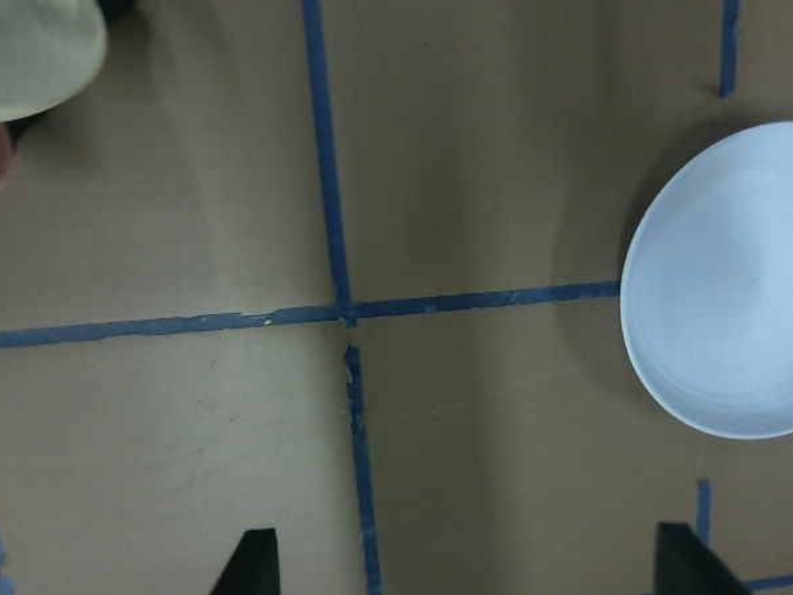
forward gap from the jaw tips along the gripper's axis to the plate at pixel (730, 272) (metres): 0.253
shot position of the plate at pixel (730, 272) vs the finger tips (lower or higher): higher
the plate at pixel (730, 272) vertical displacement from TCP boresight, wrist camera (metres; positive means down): -0.061
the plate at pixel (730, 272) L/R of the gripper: right
